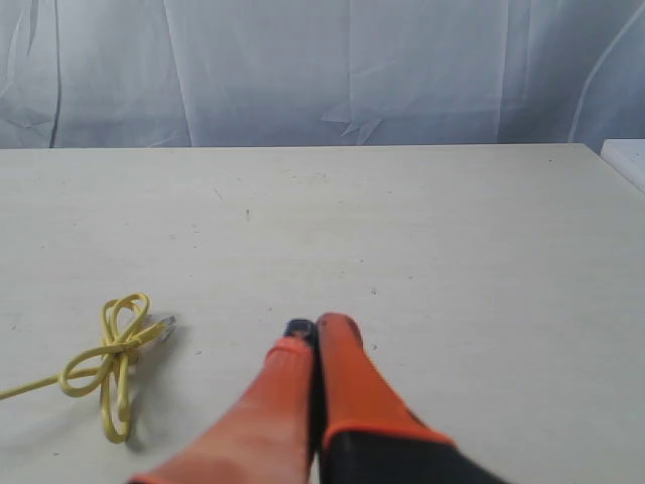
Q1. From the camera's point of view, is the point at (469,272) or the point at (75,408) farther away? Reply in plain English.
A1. For the point at (75,408) versus the point at (469,272), the deeper object is the point at (469,272).

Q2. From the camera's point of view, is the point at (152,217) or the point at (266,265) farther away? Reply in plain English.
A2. For the point at (266,265) versus the point at (152,217), the deeper object is the point at (152,217).

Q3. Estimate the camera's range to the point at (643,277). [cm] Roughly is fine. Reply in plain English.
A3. The point at (643,277) appears at a camera distance of 44 cm.

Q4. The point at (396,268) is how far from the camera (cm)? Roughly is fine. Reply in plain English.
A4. The distance between the camera and the point at (396,268) comes out to 45 cm.

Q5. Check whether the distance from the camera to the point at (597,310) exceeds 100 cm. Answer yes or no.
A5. No

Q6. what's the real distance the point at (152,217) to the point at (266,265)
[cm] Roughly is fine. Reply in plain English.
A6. The vector from the point at (152,217) to the point at (266,265) has a length of 16 cm.

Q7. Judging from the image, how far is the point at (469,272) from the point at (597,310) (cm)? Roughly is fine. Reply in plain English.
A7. The Euclidean distance from the point at (469,272) to the point at (597,310) measures 10 cm.

